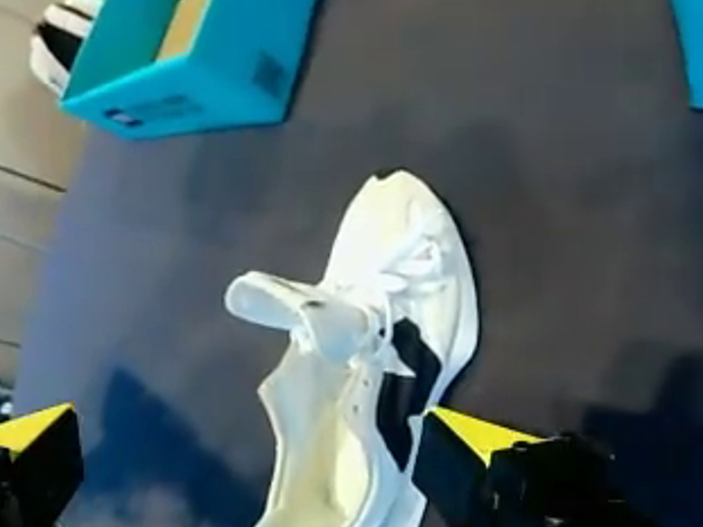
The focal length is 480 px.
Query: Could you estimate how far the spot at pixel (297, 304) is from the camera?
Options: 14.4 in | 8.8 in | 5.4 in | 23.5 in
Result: 8.8 in
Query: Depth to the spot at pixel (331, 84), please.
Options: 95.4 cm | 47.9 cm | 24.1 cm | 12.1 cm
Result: 47.9 cm
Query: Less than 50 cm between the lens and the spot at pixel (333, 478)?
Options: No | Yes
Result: Yes
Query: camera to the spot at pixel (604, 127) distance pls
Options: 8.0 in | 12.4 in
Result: 12.4 in
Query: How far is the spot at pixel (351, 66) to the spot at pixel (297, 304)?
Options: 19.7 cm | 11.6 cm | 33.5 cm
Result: 33.5 cm
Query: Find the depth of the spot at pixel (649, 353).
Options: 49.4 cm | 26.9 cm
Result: 26.9 cm
